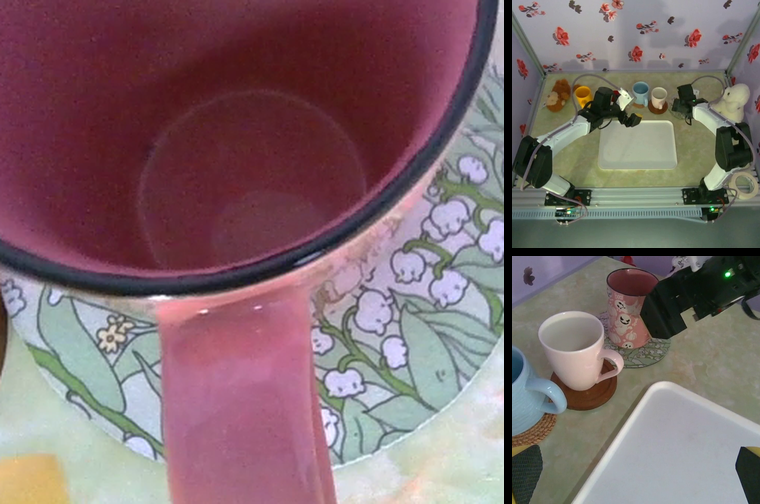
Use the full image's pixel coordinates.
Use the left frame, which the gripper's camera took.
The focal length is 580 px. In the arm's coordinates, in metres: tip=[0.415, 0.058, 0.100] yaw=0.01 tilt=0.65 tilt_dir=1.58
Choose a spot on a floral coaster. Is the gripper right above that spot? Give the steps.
Floral coaster: pixel (441, 323)
Spot straight below the gripper: (336, 476)
Error right in the picture: about 0.034 m
Error up in the picture: about 0.033 m
Picture right, in the arm's axes = (cos(yaw), sin(yaw)) = (cos(0.01), sin(0.01)) = (1.000, 0.010)
Picture up, in the arm's axes = (-sin(yaw), cos(yaw)) = (-0.010, 1.000)
Move = error right * picture right + error up * picture up = 0.034 * (1.000, 0.010) + 0.033 * (-0.010, 1.000) = (0.034, 0.033) m
Target = tip + move = (0.415, 0.058) + (0.034, 0.033) = (0.449, 0.091) m
Length of the move = sqrt(0.034^2 + 0.033^2) = 0.047 m
Lined up (within 0.02 m)? 0.047 >= 0.02, so no
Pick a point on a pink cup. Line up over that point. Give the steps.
Pink cup: pixel (187, 114)
Spot straight below the gripper: (336, 476)
Error right in the picture: about -0.046 m
Error up in the picture: about 0.100 m
Picture right, in the arm's axes = (cos(yaw), sin(yaw)) = (cos(0.01), sin(0.01)) = (1.000, 0.010)
Picture up, in the arm's axes = (-sin(yaw), cos(yaw)) = (-0.010, 1.000)
Move = error right * picture right + error up * picture up = -0.046 * (1.000, 0.010) + 0.100 * (-0.010, 1.000) = (-0.047, 0.100) m
Target = tip + move = (0.415, 0.058) + (-0.047, 0.100) = (0.368, 0.158) m
Length of the move = sqrt((-0.047)^2 + 0.100^2) = 0.110 m
Lined up already (within 0.02 m)? 0.110 >= 0.02, so no
